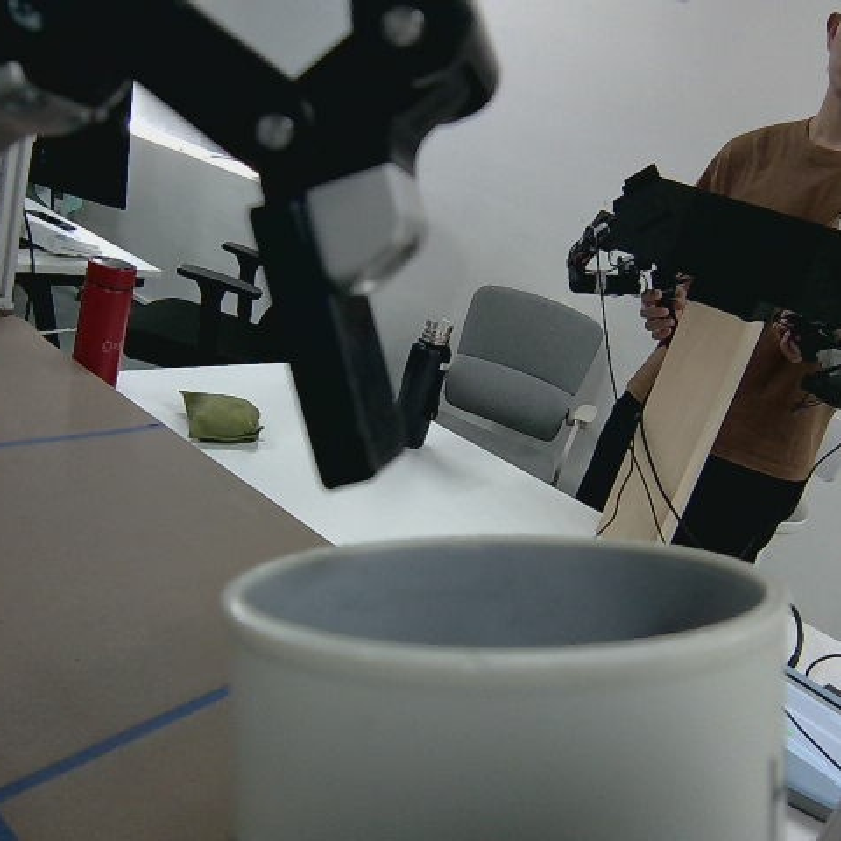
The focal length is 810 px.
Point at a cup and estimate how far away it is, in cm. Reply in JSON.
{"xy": [452, 687], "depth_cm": 10.2}
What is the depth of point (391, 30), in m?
0.213
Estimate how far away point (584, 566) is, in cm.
19.3
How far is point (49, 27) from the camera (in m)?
0.203
